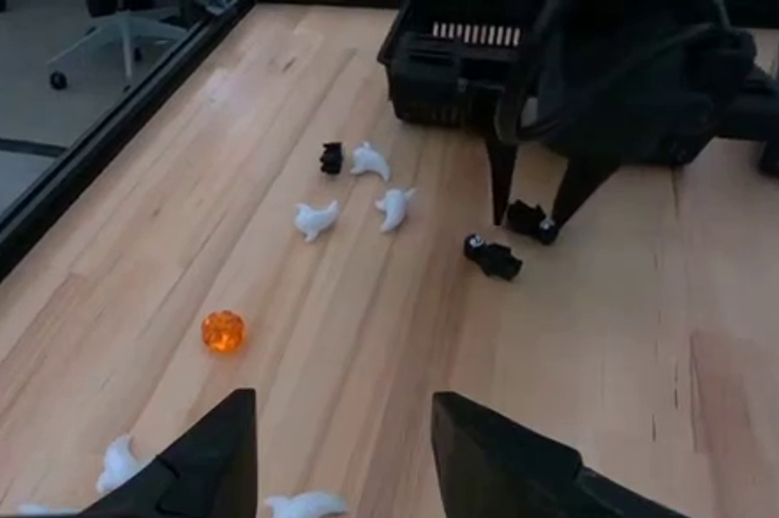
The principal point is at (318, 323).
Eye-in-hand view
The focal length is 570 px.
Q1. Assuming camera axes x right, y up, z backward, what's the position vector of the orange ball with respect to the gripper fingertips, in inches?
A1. -2.4, 0.7, -7.5

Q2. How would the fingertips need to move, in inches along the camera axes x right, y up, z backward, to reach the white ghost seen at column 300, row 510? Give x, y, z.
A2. -0.7, -2.3, -5.0

